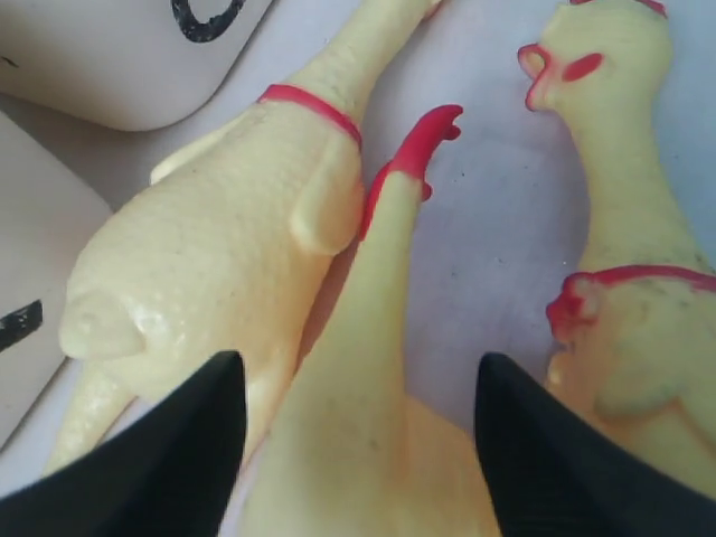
The horizontal and vertical correction to target the rubber chicken seen at 213,263 is 0.046 m to the left and 0.006 m up.
To be level with the rubber chicken seen at 213,263, the gripper must still advance 0.056 m.
